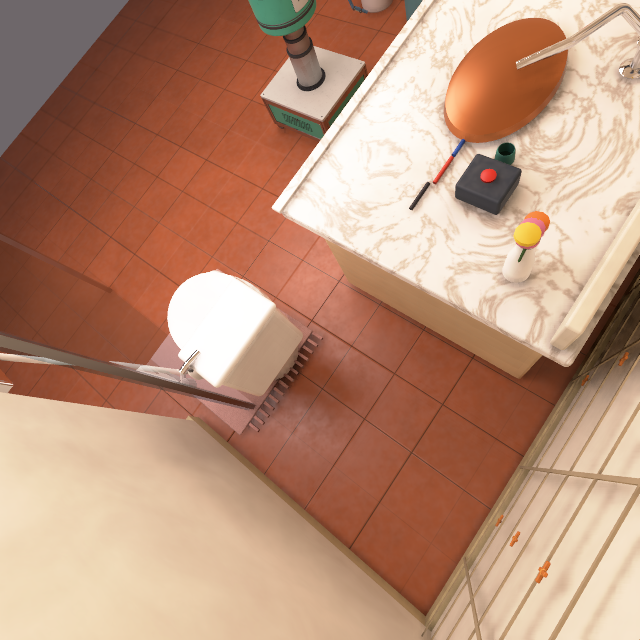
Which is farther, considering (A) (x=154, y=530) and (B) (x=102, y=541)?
(A) (x=154, y=530)

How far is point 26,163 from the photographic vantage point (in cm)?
383.7

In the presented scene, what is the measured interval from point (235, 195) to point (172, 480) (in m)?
2.09

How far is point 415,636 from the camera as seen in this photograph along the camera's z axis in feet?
5.61

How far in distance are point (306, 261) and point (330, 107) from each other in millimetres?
967

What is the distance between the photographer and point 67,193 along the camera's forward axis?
3.56 m

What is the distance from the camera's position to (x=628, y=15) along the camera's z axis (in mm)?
1503

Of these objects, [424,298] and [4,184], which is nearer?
[424,298]

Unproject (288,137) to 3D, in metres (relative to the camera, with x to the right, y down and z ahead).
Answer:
(-0.230, -1.330, 3.081)

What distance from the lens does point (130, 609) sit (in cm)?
92.2

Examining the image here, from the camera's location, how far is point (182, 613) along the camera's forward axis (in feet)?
3.31

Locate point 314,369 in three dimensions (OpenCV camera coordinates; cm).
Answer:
(-3.2, 29.2, 249.3)

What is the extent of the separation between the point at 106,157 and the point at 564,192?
137.28 inches

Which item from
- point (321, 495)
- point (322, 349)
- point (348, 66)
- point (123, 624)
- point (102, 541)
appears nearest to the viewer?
point (123, 624)

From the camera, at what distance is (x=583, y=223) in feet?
4.85

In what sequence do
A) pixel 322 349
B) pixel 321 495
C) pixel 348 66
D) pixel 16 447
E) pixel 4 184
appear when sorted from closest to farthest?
pixel 16 447
pixel 321 495
pixel 322 349
pixel 348 66
pixel 4 184

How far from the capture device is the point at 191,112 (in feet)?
11.29

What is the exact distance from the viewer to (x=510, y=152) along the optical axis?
1.63 m

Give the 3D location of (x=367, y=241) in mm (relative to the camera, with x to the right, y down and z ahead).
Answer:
(190, -314, 1689)

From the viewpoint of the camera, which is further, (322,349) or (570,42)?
(322,349)

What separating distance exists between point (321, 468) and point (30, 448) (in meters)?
1.45

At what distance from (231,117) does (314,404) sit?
233.7 centimetres

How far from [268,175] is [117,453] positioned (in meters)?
2.16
